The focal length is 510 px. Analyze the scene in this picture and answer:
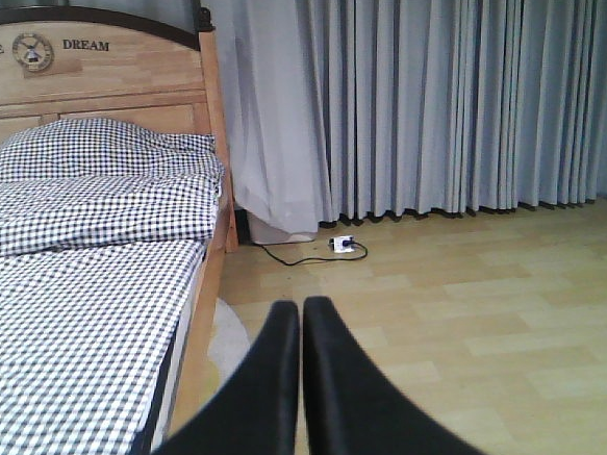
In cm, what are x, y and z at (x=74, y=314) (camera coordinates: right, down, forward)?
(-48.4, 18.4, 110.3)

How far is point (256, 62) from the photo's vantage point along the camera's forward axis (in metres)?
2.312

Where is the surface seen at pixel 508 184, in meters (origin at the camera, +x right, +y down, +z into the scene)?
(1.030, -0.216, 2.611)

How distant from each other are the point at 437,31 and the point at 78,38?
5.375 feet

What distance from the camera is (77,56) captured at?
216.7 cm

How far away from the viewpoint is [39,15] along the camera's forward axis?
2.101 m

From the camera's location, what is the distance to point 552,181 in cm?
265.2

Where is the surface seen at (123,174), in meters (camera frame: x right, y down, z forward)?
(-0.697, -0.206, 1.993)

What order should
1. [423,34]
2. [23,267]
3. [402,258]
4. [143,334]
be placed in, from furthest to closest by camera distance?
[423,34] > [402,258] > [23,267] > [143,334]

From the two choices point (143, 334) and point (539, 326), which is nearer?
point (143, 334)

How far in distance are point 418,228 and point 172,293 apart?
1.625 m

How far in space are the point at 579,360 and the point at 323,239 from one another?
4.308ft

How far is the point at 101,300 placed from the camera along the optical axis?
3.795 feet

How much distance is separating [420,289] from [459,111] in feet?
3.563

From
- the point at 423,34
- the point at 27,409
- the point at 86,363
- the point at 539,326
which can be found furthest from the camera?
the point at 423,34

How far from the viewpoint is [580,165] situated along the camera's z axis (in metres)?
2.636

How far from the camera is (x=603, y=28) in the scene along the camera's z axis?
94.71 inches

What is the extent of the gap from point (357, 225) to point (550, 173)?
1.002m

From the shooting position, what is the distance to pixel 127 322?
1065 mm

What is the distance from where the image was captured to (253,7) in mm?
2235

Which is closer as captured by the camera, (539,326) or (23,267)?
(23,267)

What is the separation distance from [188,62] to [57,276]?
4.134ft

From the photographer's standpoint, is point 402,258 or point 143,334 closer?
point 143,334
